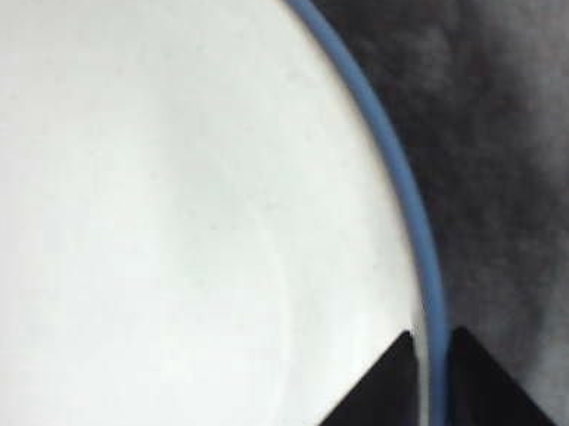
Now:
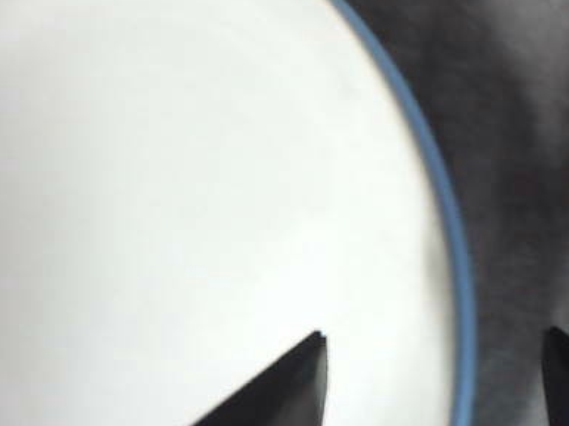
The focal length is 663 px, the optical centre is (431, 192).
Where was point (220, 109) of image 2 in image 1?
out of view
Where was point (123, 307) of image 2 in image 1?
out of view
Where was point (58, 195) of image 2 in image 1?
out of view
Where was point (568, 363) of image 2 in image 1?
on the gripper
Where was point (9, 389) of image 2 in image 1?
out of view
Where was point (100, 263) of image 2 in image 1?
out of view
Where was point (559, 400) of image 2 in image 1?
on the gripper
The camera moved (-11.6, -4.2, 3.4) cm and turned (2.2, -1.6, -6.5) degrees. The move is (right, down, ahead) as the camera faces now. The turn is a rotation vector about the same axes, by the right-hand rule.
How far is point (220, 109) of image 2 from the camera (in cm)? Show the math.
Match in image 1: out of view, so can't triangulate
Depth by eye ≈ 17.4 cm
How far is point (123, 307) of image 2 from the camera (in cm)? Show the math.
Match in image 1: out of view, so can't triangulate
Depth by eye ≈ 19.1 cm
